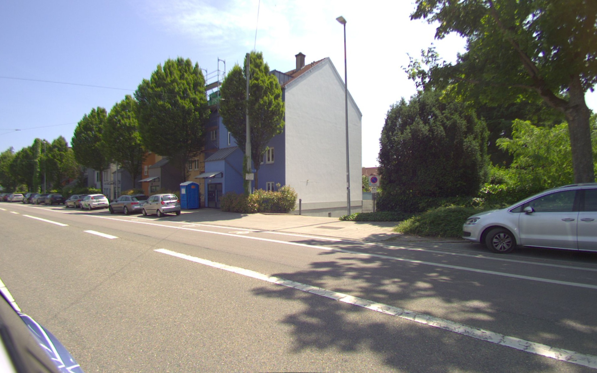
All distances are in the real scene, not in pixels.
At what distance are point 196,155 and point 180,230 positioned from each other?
20.8 metres

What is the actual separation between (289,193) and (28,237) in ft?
50.9

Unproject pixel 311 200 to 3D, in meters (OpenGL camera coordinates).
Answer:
(1.43, -1.26, -25.96)

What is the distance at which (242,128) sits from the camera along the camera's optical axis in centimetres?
2142

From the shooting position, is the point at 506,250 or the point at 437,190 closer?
the point at 506,250

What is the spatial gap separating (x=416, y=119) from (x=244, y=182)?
11.5 m

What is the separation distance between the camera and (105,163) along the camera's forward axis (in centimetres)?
4210

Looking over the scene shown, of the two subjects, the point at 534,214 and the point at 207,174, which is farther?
the point at 207,174

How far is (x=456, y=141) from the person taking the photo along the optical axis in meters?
14.4

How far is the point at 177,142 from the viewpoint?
26709 mm

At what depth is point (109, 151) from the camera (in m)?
33.9

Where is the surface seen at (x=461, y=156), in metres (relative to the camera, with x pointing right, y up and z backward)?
(7.83, 1.33, -14.45)

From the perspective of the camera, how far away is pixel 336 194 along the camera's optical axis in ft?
94.5

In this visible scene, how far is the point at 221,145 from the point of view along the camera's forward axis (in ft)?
90.1

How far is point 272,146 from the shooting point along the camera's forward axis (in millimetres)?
24686

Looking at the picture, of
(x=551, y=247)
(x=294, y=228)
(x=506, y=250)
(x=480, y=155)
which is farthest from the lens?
(x=480, y=155)

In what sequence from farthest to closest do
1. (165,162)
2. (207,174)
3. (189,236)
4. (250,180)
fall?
(165,162) → (207,174) → (250,180) → (189,236)

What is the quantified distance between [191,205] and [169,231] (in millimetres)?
13580

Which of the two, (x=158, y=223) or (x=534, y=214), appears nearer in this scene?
(x=534, y=214)

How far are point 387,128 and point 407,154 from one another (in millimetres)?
1618

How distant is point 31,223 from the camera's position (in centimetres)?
1527

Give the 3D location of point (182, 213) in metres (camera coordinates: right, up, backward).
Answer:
(-8.46, -2.03, -23.52)

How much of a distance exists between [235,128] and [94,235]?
514 inches
